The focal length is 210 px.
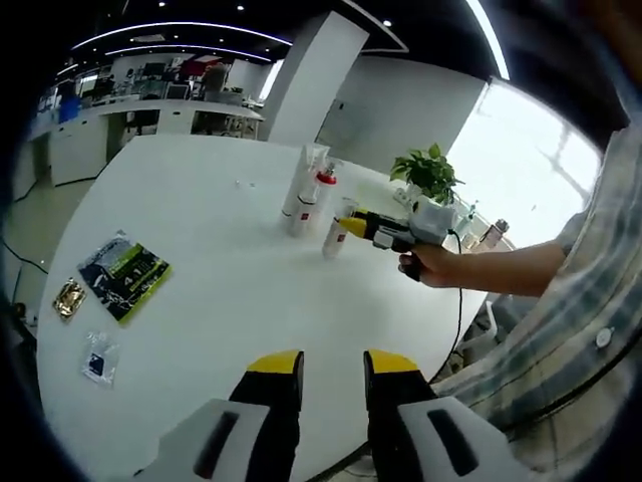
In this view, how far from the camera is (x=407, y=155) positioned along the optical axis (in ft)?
8.03

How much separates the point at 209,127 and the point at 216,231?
3.23m

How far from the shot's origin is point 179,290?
226 millimetres

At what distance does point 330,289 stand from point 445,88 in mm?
3065

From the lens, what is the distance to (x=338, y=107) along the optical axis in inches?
121.29

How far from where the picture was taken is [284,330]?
0.26 m

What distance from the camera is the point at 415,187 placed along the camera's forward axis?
99.3 cm

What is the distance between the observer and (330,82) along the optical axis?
2.14m

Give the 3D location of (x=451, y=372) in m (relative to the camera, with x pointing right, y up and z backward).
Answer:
(0.812, -0.785, -1.092)

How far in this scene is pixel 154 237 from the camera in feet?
0.86

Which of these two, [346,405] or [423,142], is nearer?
[346,405]

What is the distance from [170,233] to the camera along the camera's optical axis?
0.28 meters

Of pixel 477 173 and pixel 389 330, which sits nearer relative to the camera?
pixel 389 330

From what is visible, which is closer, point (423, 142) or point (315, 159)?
point (315, 159)

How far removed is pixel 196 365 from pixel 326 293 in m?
0.23

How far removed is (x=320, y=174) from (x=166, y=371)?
404mm

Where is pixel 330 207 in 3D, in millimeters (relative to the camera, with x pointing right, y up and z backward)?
(0, 139, -613)
